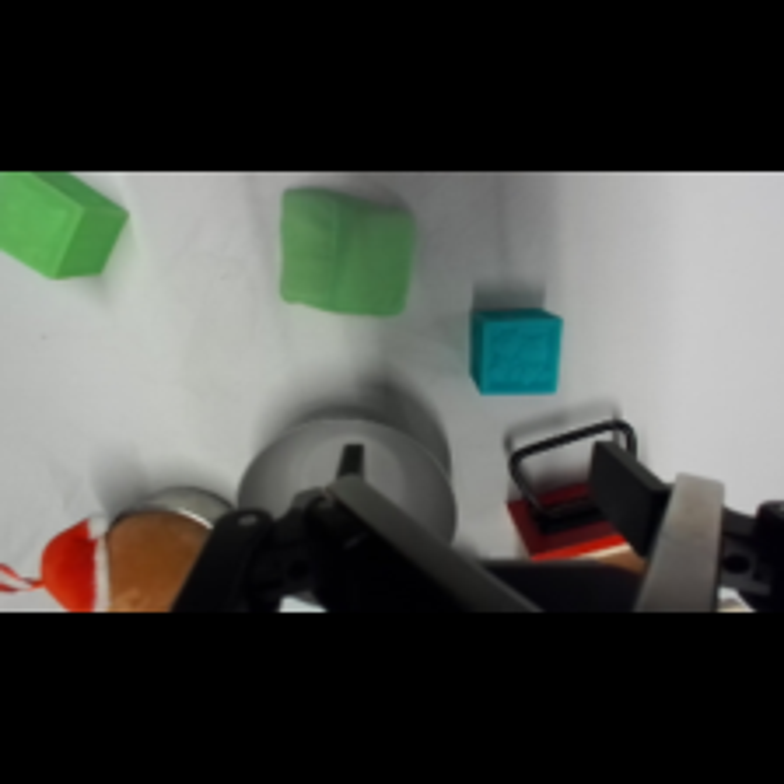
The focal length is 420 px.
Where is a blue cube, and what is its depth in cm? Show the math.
Location: (516, 351)
Opposite edges: (474, 351), (558, 351)
Apparent span = 558 − 474 = 84 px
Real span ≈ 5.9 cm
Depth = focal length × real span / apparent span = 420 × 5.9 / 84 = 29.5 cm
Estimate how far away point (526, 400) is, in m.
0.360
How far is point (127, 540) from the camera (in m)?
0.324
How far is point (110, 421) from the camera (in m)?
0.368
